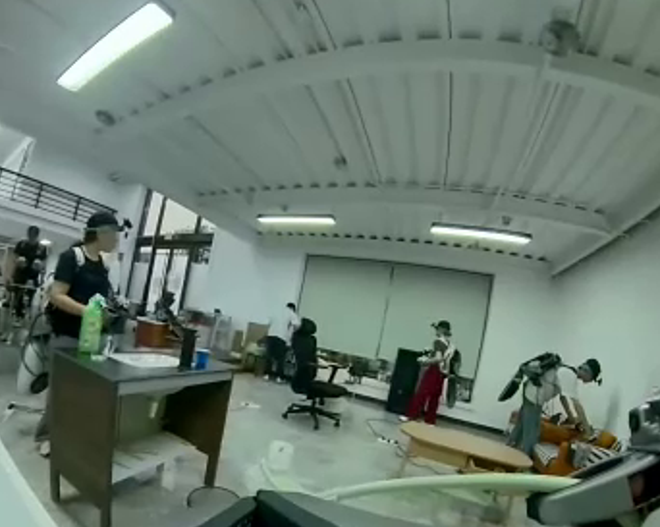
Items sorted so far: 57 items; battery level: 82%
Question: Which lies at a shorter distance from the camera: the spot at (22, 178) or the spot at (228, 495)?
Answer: The spot at (228, 495).

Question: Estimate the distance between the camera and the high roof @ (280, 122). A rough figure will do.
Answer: Around 2.7 m.

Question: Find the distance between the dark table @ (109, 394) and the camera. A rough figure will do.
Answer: Around 0.7 m.

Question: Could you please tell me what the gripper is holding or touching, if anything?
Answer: No object can clearly be seen being held by the gripper.

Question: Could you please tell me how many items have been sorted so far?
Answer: 57 items

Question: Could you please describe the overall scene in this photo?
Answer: This is a large, bright indoor room with white walls, a high corrugated ceiling and long ceiling lights. Several people wearing caps or backpack-like gear are standing or bending around the room, among a dark desk, an office chair and an oval wooden table.

